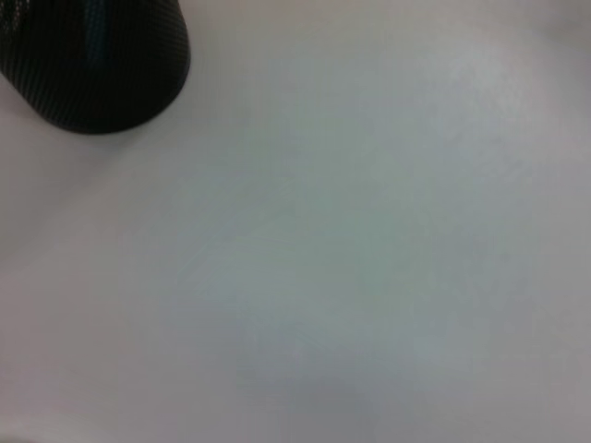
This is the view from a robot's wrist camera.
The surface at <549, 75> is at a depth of 10.0 in.
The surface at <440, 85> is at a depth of 9.9 in.
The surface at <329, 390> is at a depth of 8.5 in.
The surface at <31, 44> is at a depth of 7.5 in.
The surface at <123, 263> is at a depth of 9.1 in.
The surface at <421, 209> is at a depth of 9.3 in.
